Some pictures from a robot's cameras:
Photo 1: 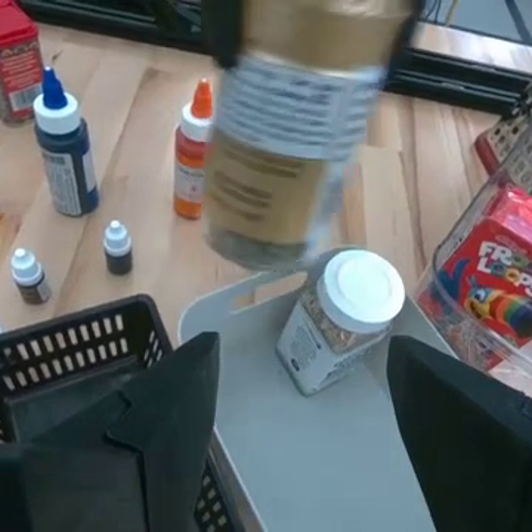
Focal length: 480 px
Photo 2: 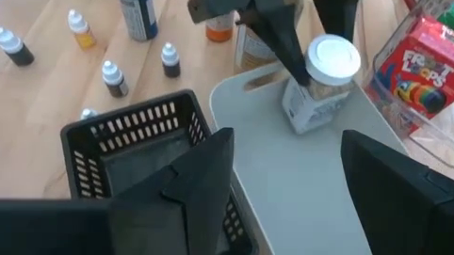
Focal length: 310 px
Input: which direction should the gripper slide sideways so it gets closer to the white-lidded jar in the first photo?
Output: right
